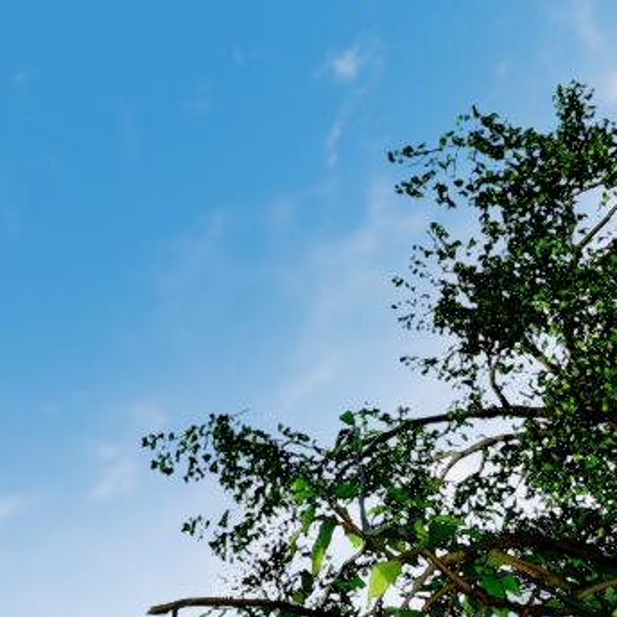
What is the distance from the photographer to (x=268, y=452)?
14.6 metres

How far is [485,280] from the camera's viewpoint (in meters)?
13.3

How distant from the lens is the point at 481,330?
1504cm

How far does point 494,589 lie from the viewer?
2.42 m

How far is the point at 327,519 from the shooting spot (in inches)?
86.9

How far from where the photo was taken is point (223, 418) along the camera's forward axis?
45.2 feet

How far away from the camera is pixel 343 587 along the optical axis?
129 inches

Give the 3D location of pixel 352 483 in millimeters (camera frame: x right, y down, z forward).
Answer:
(1130, 5339, 19208)

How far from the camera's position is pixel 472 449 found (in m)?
18.6

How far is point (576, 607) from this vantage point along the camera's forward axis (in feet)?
5.71
